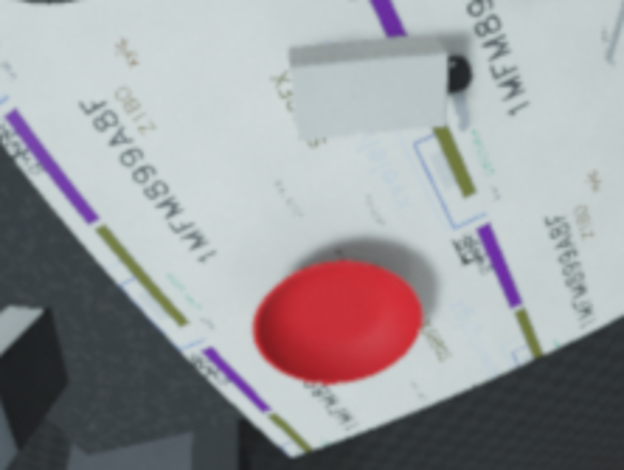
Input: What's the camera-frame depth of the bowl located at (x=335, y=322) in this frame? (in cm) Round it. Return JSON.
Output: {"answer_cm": 37}
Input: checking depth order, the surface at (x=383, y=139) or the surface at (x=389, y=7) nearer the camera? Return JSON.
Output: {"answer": "surface at (x=389, y=7)"}
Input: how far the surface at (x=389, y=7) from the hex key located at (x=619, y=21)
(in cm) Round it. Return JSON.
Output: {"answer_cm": 12}
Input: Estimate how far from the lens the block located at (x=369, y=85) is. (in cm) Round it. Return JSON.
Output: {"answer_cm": 25}
